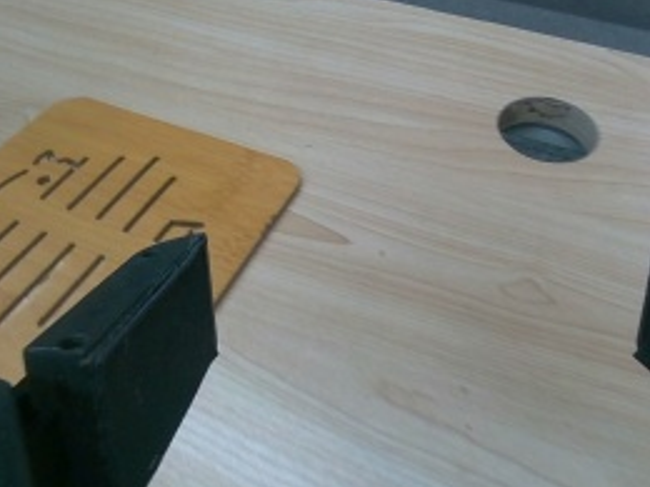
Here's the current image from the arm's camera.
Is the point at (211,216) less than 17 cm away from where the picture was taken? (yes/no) no
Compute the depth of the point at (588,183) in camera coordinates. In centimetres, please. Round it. approx. 23 cm
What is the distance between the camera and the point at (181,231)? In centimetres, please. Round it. approx. 23 cm
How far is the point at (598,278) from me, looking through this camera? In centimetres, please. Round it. approx. 20 cm
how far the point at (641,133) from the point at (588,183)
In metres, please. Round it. approx. 0.05 m
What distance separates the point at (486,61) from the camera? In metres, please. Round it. approx. 0.30 m
